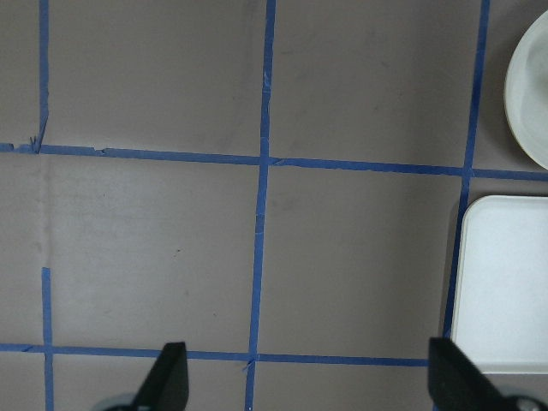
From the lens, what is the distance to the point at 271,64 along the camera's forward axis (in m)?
0.442

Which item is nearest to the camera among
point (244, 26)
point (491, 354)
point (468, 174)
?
point (244, 26)

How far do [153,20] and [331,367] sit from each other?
455 millimetres

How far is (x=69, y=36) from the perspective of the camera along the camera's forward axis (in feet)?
1.409

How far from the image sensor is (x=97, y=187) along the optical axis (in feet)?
1.490

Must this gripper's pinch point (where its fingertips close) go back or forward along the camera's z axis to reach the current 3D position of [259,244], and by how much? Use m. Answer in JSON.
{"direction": "forward", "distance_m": 0.311}

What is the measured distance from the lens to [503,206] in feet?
1.552

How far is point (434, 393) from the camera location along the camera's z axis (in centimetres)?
14.0

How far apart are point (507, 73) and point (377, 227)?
22.0 cm

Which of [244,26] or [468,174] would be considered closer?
[244,26]

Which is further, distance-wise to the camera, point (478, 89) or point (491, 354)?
point (491, 354)

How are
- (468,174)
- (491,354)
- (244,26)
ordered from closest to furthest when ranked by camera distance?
(244,26) → (468,174) → (491,354)

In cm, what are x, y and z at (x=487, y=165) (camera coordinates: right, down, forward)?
(24.9, -4.7, 46.8)

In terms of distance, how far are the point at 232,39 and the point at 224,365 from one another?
38.3 centimetres

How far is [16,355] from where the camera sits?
1.573 feet

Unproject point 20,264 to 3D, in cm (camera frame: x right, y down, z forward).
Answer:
(-29.7, 6.8, 46.3)

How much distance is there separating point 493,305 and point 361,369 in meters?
0.181

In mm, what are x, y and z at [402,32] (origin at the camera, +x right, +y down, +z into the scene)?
(140, -192, 442)

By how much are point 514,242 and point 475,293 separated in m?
0.076

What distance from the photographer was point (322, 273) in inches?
18.87

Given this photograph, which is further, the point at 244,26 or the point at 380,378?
the point at 380,378

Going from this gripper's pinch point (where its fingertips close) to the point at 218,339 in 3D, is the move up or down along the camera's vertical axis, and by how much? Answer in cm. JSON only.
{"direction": "down", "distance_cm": 10.6}

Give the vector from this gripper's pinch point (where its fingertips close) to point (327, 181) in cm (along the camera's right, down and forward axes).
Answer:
(4.8, -8.5, 30.4)

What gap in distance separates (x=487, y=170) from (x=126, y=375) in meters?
0.500

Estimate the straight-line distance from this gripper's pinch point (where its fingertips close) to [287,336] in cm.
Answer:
34.4

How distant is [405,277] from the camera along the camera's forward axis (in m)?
0.484

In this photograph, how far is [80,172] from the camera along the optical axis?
0.451 meters
